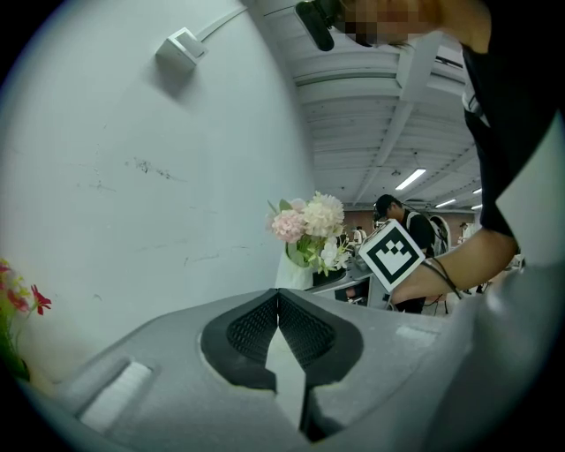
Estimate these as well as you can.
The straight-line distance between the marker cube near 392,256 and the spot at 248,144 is 47.5 centimetres.
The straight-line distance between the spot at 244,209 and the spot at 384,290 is 37.4 centimetres.
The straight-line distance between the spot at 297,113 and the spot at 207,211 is 133.9 centimetres.
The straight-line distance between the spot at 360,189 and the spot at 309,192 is 320.8 centimetres.
